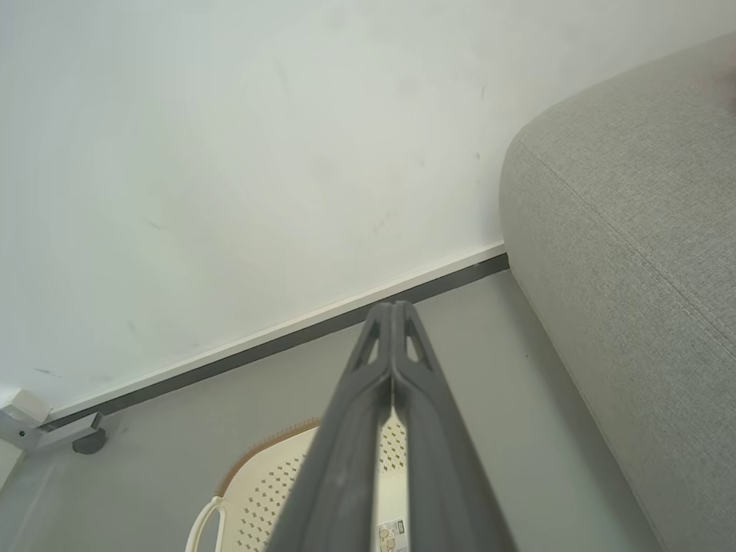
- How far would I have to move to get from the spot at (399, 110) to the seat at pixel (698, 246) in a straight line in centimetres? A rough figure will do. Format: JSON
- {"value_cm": 43}
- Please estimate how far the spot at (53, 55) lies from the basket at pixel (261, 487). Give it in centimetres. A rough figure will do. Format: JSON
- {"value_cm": 62}
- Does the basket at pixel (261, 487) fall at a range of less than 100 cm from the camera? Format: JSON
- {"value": true}
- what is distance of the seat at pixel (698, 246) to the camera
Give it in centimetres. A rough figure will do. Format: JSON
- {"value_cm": 22}
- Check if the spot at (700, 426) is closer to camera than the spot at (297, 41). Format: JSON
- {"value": true}
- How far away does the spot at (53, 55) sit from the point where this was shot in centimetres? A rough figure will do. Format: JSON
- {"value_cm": 50}
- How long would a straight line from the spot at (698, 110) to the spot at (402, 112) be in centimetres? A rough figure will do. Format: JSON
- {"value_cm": 37}
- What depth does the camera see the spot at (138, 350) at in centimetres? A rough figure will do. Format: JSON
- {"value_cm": 81}
